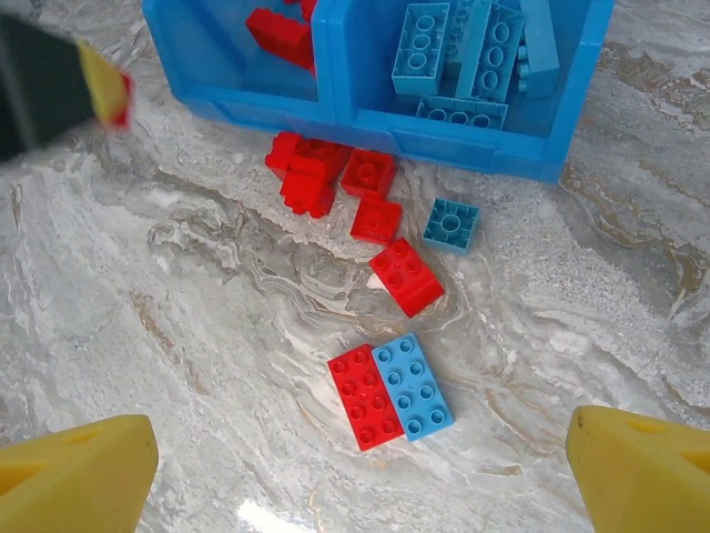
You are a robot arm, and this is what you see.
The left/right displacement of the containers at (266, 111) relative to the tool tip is 0.066 metres to the left.
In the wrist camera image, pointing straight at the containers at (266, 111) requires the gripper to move up.
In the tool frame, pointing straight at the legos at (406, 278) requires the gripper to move down.
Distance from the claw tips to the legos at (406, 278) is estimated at 0.213 metres.
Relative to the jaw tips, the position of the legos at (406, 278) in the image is higher.
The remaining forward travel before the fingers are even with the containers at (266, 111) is 0.269 metres.
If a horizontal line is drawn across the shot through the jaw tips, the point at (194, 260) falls above it.
